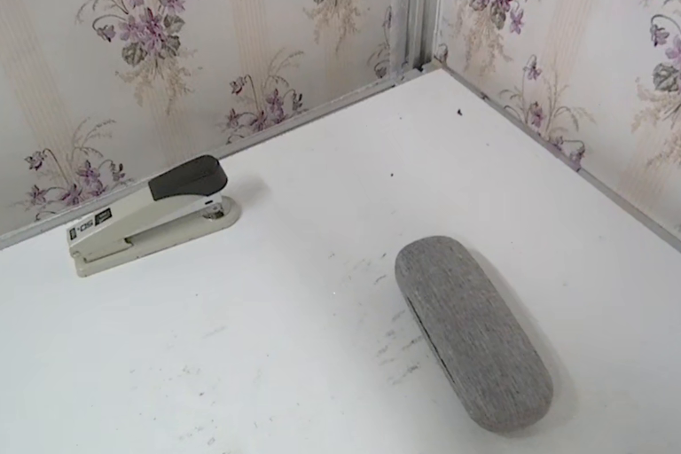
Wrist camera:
What is the real-world size of the grey case at its longest? Give it in centimeters. Tell me briefly.
15.6 centimeters.
Which has the lower depth value, the stapler or the grey case? Tell me briefly.
I'd say the grey case.
the grey case broader than 11 centimeters
(yes/no)
no
